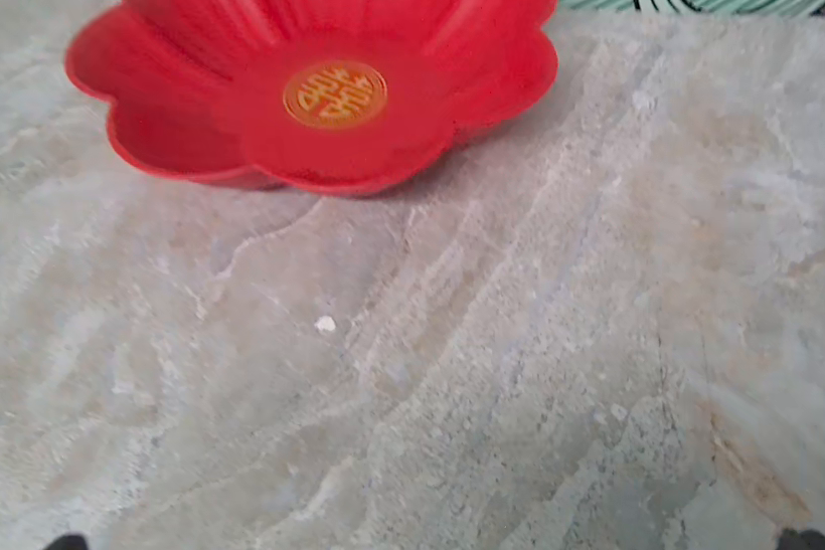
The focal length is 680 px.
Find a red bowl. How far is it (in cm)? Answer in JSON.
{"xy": [307, 51], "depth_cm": 43.1}
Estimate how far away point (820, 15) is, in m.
0.48
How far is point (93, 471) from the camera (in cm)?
25.0
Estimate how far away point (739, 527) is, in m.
0.24
